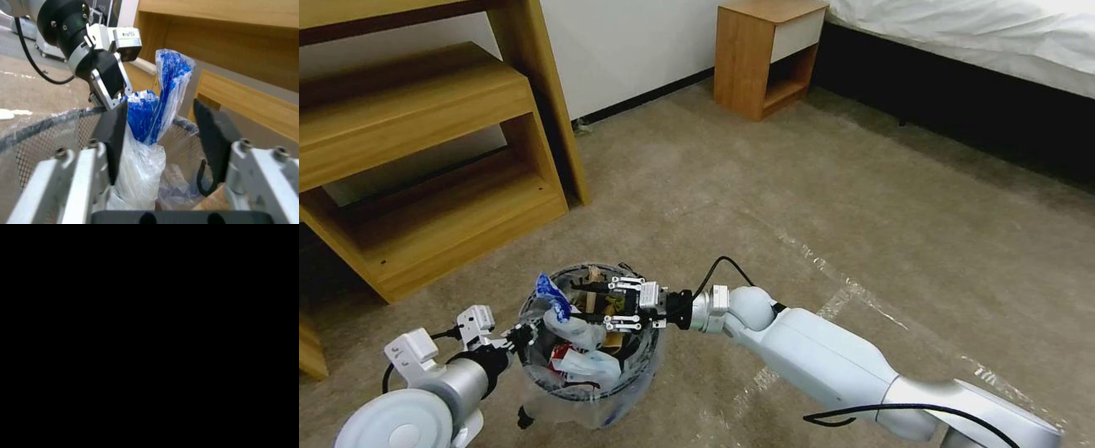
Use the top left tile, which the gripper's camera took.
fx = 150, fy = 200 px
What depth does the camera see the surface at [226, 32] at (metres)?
1.080 m
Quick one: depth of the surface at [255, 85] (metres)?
0.968 m
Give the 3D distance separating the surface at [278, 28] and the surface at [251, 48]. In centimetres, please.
38.1 cm
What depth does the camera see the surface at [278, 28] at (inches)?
24.4 in
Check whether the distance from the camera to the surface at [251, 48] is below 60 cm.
nope
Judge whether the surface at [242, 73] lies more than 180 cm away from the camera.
nope
